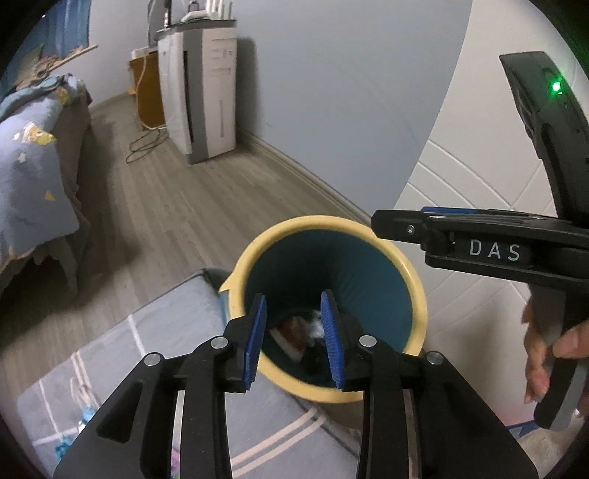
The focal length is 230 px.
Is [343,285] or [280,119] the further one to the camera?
[280,119]

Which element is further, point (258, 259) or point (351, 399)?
point (258, 259)

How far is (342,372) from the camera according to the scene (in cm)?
6.9

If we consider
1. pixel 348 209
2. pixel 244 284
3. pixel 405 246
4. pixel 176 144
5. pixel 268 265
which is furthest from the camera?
pixel 176 144

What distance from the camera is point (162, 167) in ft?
2.713

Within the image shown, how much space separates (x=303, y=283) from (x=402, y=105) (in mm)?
449

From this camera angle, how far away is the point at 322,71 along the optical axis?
0.495m

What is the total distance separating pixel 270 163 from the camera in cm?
87.7

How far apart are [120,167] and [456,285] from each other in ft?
4.354

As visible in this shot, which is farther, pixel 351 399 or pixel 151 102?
pixel 151 102

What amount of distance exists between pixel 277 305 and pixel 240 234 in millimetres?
286

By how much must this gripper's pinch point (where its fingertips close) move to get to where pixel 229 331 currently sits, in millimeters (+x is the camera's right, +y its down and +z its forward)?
(-28, 4, -39)

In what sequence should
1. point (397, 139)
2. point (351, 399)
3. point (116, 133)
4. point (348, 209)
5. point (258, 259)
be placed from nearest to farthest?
point (351, 399), point (258, 259), point (397, 139), point (348, 209), point (116, 133)

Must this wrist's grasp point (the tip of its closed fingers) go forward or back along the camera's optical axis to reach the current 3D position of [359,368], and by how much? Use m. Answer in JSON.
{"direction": "back", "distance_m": 0.062}

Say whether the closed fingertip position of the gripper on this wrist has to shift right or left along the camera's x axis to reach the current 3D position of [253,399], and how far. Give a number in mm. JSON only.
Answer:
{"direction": "left", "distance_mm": 45}

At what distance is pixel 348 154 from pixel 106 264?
2.607 feet

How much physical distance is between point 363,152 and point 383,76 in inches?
8.68

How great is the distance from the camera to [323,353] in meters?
0.404

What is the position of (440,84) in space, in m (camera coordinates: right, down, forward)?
(0.298, -0.325, 0.305)

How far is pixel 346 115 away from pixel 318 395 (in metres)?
0.611

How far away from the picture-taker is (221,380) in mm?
65

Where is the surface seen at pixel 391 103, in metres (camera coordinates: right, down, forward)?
(0.224, -0.324, 0.417)

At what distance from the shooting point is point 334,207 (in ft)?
2.386

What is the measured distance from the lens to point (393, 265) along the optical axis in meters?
0.321

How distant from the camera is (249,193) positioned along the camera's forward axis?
0.766m

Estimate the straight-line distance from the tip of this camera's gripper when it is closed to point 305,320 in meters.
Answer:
0.348

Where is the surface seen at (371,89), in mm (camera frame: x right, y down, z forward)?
(185, -371, 431)
